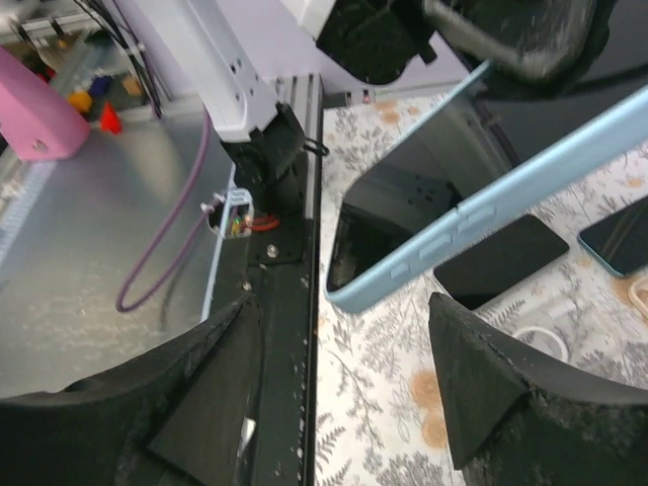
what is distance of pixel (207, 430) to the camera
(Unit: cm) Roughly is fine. 9 centimeters or so.
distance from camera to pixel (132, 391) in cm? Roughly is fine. That's 7 centimeters.
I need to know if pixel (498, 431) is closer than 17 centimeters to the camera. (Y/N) Y
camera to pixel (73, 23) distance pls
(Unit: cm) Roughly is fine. Looks like 112 centimeters.
